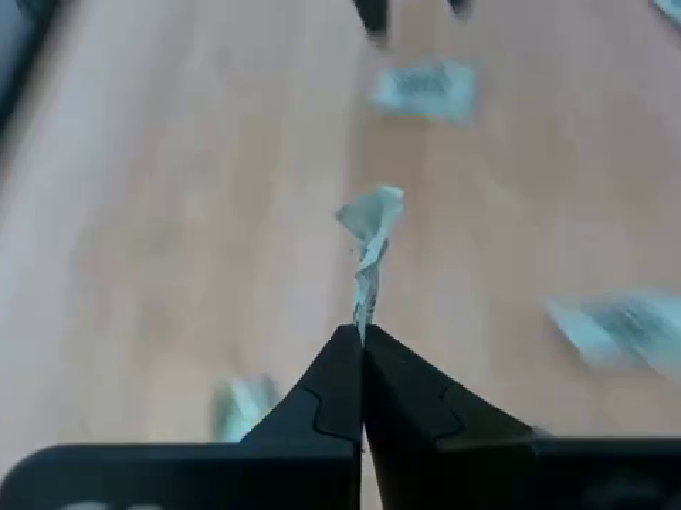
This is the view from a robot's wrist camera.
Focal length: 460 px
**Question:** Which has the larger depth value, point x=30, y=132 or point x=525, y=146? Answer in a sentence.
**Answer:** Point x=30, y=132 is further away.

**Question:** Depth estimate for point x=593, y=347, please. No need to be exact. Answer in a sentence.
**Answer:** Its depth is about 190 mm.

**Question:** Work out how far point x=153, y=38 is from the camera's viewpoint. No need to be exact. Tell me briefly.
**Answer:** 365 mm from the camera.

**Question:** What's the distance to point x=467, y=189 from the camera position? No need to be exact. Answer in a sentence.
**Answer:** Point x=467, y=189 sits about 243 mm away.

**Question:** Tell me the distance from the camera to point x=666, y=163. No need to be exact. Answer in a sentence.
**Answer:** That's 223 mm.

**Question:** What's the depth of point x=233, y=146 in this frame? No need to be exact. Tell me briefly.
**Answer:** Somewhere near 296 mm.

**Question:** What is the true 3D distance from point x=666, y=163 to point x=153, y=38? No need to be exact. Tell me briefly.
**Answer:** Around 361 mm, point to point.

